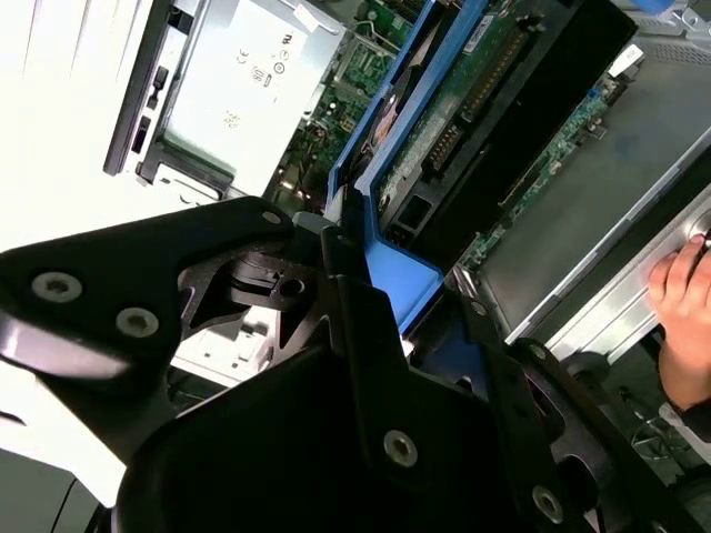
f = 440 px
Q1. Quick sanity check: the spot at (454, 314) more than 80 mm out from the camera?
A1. Yep.

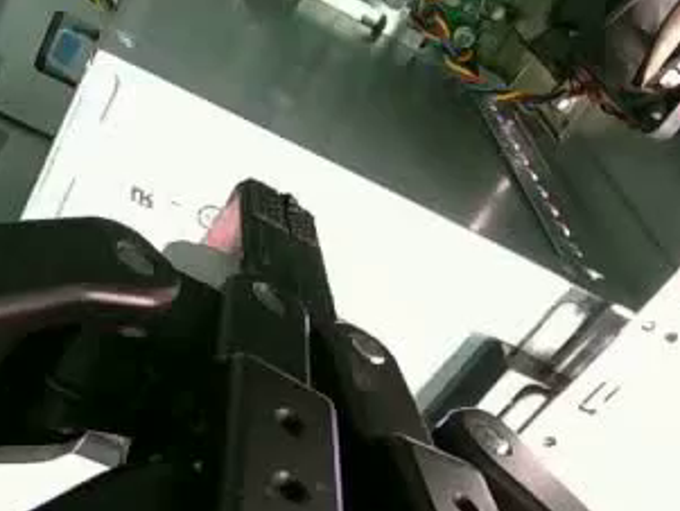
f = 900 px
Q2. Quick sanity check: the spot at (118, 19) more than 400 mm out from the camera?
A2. Nope.

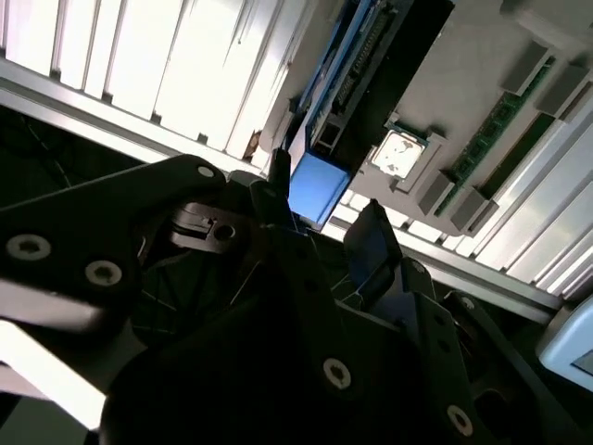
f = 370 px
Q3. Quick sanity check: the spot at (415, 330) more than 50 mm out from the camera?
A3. Yep.

